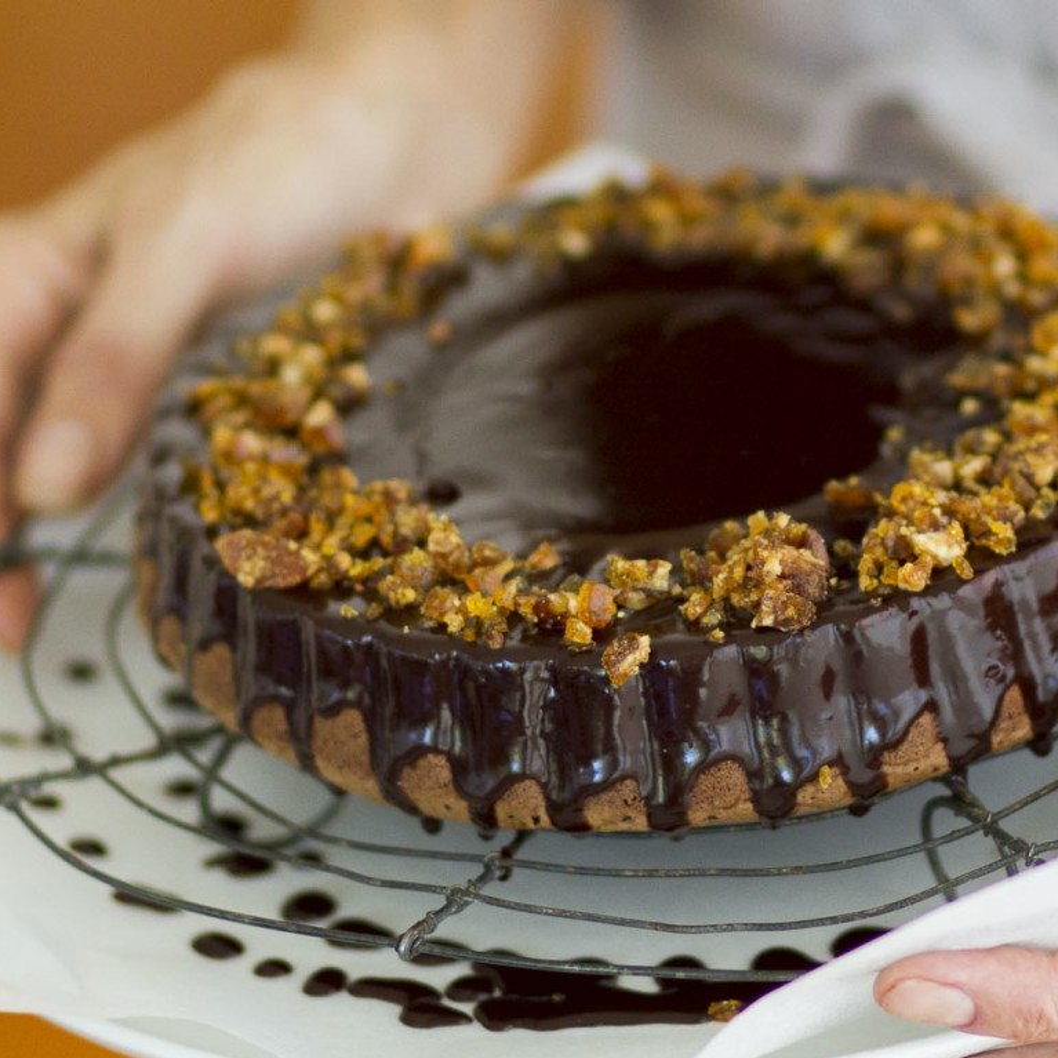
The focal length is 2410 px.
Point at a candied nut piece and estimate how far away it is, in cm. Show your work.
Position in the image: (265, 559)
Endpoints: (214, 545), (313, 571)
Size in pixels = sqrt((313 - 214)**2 + (571 - 545)**2) = 102 px
Physical size ~ 1.7 cm
Distance = focal length * physical size / size in pixels = 2410 * 1.7 / 102 = 40.2 cm
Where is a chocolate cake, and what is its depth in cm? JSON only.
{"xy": [684, 504], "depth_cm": 42.5}
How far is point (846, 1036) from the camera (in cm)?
37.7
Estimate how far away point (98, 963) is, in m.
0.402
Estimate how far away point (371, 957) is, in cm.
40.5
